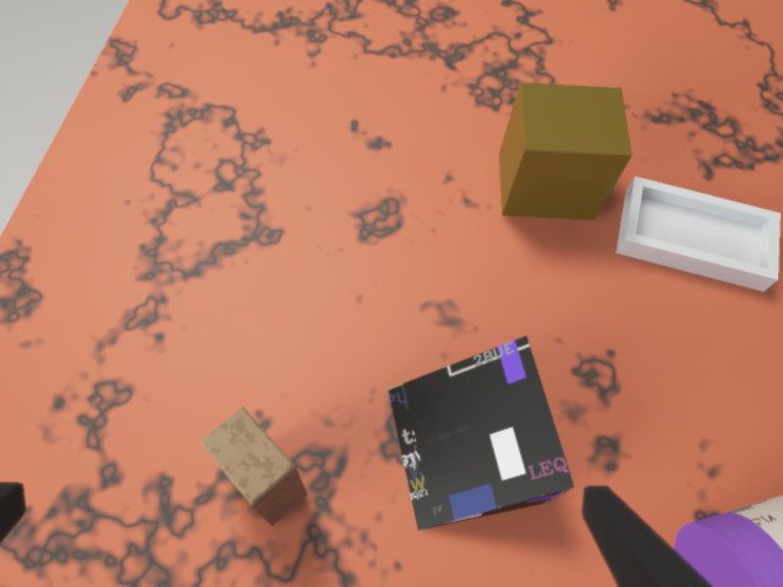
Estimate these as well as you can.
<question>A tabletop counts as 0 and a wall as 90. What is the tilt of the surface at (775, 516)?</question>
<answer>54 degrees</answer>
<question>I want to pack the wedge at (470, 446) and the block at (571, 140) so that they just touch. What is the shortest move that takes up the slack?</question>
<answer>8.0 centimetres</answer>
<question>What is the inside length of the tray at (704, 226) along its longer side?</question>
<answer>6.3 centimetres</answer>
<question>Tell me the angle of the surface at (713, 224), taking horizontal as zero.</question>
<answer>0 degrees</answer>
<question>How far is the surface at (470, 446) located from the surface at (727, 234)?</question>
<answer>17.6 centimetres</answer>
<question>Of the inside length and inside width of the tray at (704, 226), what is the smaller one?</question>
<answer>2.9 centimetres</answer>
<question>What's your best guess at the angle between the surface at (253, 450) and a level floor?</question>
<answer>0 degrees</answer>
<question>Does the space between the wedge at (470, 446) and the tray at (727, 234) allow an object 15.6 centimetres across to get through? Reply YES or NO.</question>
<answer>NO</answer>
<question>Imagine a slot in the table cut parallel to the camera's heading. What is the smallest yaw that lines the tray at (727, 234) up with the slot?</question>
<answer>79 degrees</answer>
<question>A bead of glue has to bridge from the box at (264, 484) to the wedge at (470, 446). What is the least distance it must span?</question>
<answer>4.1 centimetres</answer>
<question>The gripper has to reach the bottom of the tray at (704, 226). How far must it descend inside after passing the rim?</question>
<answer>0.8 centimetres</answer>
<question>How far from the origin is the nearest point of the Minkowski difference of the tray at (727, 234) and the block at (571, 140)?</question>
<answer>1.3 centimetres</answer>
